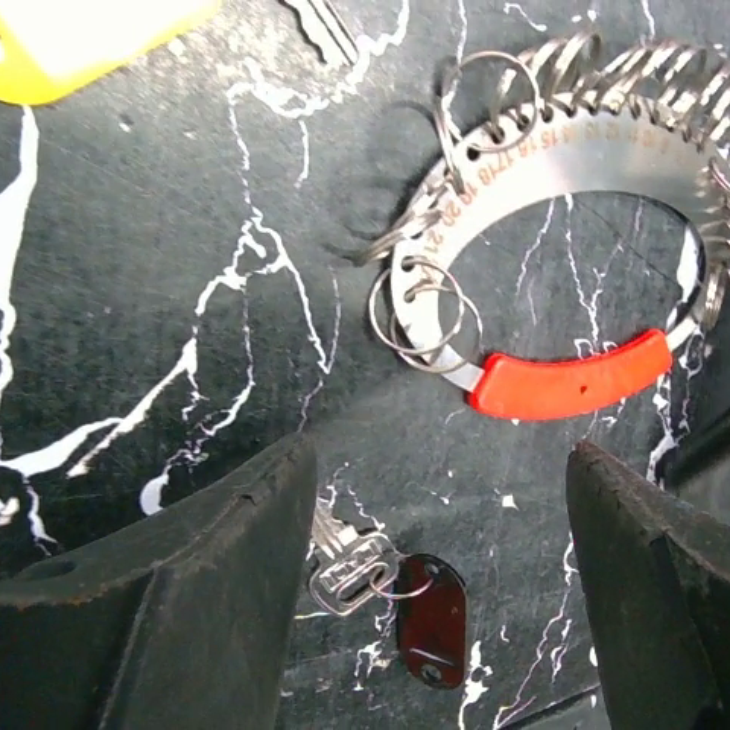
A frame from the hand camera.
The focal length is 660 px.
In top-left-origin pixel coordinates, is the y of the dark-tag key located at <431, 584> minus the y of the yellow tag located at <28, 49> positive or negative?

Positive

To carry the yellow tag located at <28, 49> over to the dark-tag key located at <431, 584>, should the arm head toward the right side of the frame?

Yes

To nest the yellow tag located at <28, 49> onto the dark-tag key located at <431, 584>, which horizontal direction must the yellow tag located at <28, 49> move as the camera sees it: right or left?

Right

Suppose scene points in front of the lens get negative z values. Which object's z is the maximum of the two, the dark-tag key located at <431, 584> or the yellow tag located at <28, 49>?

The yellow tag

